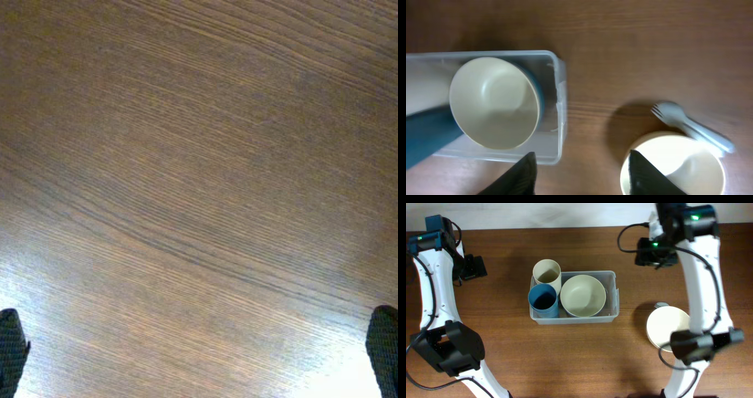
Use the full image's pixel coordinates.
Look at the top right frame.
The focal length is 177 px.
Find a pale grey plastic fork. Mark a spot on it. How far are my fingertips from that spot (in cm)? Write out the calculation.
Where the fingertips would meet: at (577, 161), depth ≈ 9.5 cm
Pale grey plastic fork: at (693, 130), depth ≈ 34.0 cm
Forward = object depth - fingertip depth = 34.0 - 9.5 = 24.5 cm
Right of the fingertips ≈ 22.6 cm
Down from the fingertips ≈ 3.0 cm
Distance = √(forward² + right² + down²) = √(24.5² + 22.6² + 3.0²) = 33.5 cm
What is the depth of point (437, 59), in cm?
32.4
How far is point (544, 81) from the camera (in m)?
0.37
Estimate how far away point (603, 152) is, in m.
0.38
